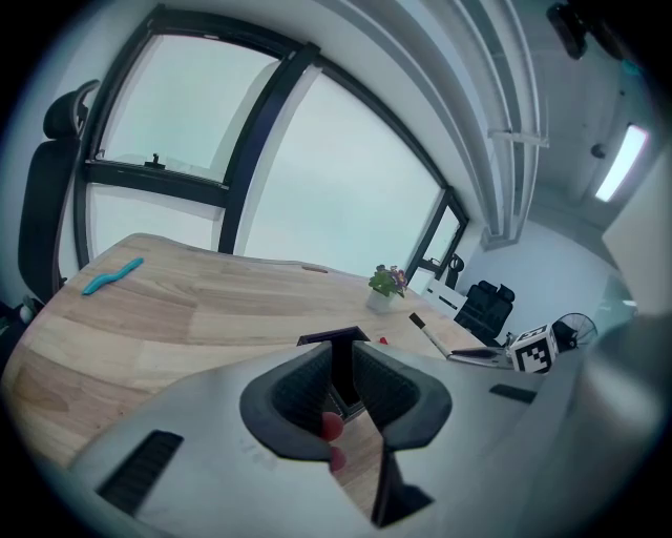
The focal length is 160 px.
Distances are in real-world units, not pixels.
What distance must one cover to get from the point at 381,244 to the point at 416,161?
2.536 feet

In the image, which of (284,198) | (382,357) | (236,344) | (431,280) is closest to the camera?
(382,357)

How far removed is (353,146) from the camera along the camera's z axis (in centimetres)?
83.8

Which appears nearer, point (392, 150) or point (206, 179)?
point (206, 179)

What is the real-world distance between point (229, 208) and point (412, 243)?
155.9 cm

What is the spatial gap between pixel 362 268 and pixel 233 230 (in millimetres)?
999

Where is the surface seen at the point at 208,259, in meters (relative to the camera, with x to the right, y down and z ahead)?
(-0.385, -0.021, 0.389)

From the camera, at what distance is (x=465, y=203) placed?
148.6 centimetres

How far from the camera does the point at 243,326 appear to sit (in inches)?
10.11

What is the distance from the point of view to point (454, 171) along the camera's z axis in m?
1.072

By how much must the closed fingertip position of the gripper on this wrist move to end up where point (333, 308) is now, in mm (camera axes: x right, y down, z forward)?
(-24, 68, 334)

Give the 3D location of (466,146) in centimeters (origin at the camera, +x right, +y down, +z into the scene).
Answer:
(99.6, -93.2, 84.8)

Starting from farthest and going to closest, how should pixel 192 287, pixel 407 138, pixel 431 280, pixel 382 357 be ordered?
pixel 431 280
pixel 407 138
pixel 192 287
pixel 382 357

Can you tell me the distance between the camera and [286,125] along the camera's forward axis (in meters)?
0.622

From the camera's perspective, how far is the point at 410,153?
40.82 inches

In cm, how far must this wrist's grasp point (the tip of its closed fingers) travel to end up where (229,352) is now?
21.4

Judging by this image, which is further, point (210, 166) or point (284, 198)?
point (284, 198)

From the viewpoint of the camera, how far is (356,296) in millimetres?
577

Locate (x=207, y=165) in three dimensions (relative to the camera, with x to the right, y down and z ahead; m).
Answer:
(-0.611, -0.469, 0.534)

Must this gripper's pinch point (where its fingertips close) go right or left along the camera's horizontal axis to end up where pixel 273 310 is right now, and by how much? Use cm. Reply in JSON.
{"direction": "left", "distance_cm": 15.5}

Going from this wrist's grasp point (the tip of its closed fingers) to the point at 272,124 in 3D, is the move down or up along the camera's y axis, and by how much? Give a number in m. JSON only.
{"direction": "up", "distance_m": 0.671}

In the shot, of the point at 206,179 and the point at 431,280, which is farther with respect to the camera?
the point at 431,280

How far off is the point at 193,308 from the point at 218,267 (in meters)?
0.179

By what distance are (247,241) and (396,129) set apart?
1.227m

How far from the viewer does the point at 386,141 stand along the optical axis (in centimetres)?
90.7

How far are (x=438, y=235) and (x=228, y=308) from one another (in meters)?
2.075

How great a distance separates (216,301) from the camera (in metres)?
0.277
